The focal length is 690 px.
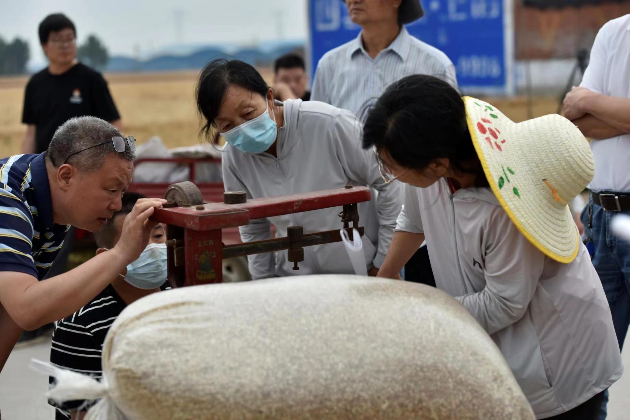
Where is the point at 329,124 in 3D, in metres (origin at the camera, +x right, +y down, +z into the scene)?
(0.05, -0.27, 2.16)

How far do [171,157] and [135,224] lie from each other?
3.17 metres

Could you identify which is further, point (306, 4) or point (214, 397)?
point (306, 4)

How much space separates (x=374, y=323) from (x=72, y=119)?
1.08 meters

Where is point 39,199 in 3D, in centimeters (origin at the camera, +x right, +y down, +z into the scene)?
(-69, -3, 174)

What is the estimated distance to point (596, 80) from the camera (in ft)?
7.36

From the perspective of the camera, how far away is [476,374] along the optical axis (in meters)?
1.20

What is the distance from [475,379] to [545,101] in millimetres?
5385

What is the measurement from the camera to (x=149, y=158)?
457cm

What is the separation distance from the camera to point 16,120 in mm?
5867

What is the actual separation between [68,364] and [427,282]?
1210mm

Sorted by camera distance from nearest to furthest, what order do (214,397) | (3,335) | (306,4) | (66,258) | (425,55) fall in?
(214,397) < (3,335) < (425,55) < (66,258) < (306,4)

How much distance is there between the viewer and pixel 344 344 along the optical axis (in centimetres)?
116

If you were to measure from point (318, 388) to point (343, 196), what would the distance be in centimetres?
65

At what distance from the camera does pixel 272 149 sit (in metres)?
2.16

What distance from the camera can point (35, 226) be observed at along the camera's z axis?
69.5 inches

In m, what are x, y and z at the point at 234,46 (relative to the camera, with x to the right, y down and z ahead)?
(-0.76, -1.56, 6.55)

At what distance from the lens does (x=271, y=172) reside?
2.17m

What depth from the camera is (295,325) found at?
1.17 meters

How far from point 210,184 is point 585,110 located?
2.77 meters

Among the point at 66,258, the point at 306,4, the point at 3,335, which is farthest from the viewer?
the point at 306,4

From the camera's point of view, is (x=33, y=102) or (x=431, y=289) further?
(x=33, y=102)

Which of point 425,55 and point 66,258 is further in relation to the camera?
point 66,258
